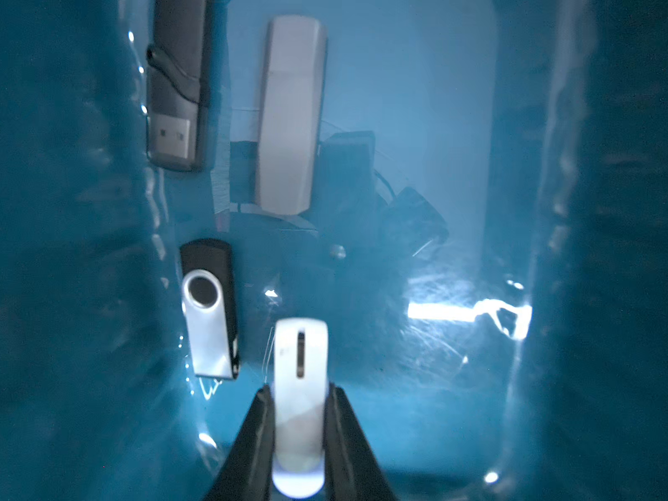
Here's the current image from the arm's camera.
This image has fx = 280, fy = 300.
### Distance from pixel column 460, row 316 to pixel column 405, row 401? [centimeters] Roughly is fine.
4

### For the log: distance between pixel column 558, row 205 and pixel column 361, row 418? [centimeters] Roughly is fine.
10

### Judging from the image, how far is pixel column 482, row 345 from pixel column 129, row 459? [centimeters] Roughly is fine.
13

### Give the depth of pixel column 558, row 205 relative to the camera. [centimeters] Roughly is fine.
9

### How far away does pixel column 405, row 401 sit from the point where this was shot? [centimeters] Roughly is fine.
11

### How far away from the viewer does pixel column 361, row 418 sit? [centimeters] Roughly is fine.
12

### What distance is pixel column 129, row 459 from the camera at? [centimeters] Roughly is fine.
9

### How far from the camera would you say pixel column 482, row 345 is? [centimeters] Roughly is fine.
11

